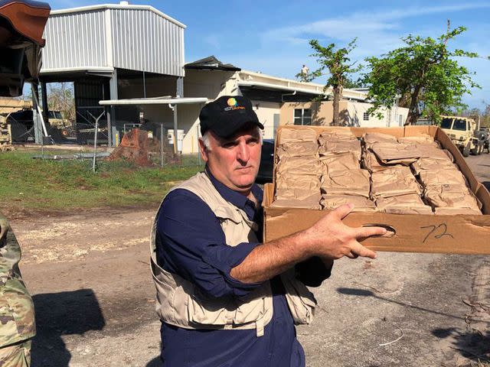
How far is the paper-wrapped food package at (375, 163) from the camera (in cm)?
223.0
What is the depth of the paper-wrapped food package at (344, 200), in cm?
194.5
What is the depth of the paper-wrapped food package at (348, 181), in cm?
208.6
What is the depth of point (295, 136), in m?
2.48
